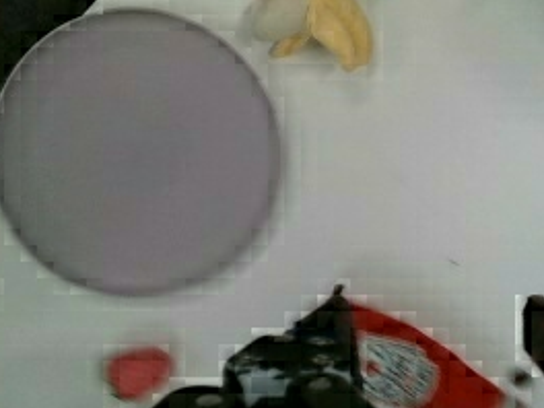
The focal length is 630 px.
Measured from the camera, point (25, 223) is 55.6 centimeters away.
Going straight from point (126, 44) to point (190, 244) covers 17.6 centimeters.
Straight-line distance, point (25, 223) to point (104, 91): 13.0 centimeters.
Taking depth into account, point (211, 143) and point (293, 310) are 16.7 centimeters apart.
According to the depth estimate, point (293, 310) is 57.5 centimeters from the camera.
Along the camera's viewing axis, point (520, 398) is 56.2 centimeters out.
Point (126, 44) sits 54.4 centimeters from the camera.
